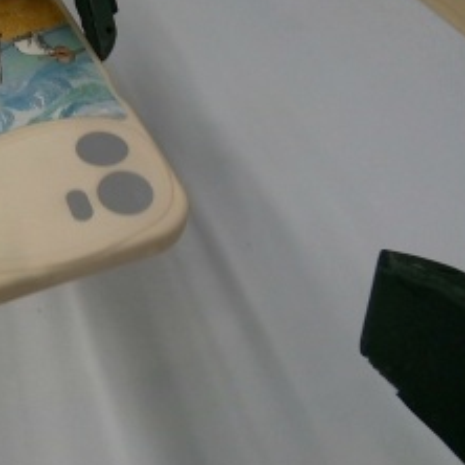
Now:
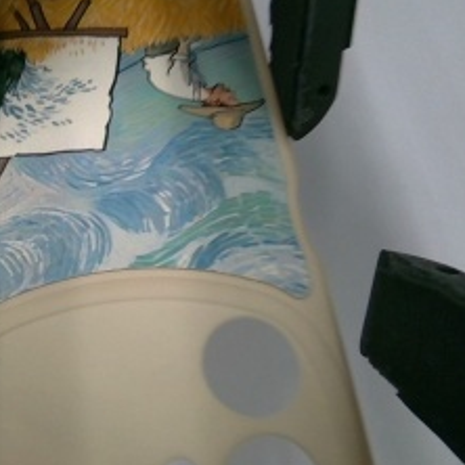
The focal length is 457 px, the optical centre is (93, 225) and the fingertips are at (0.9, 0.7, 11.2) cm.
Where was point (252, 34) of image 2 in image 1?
[71, 23]
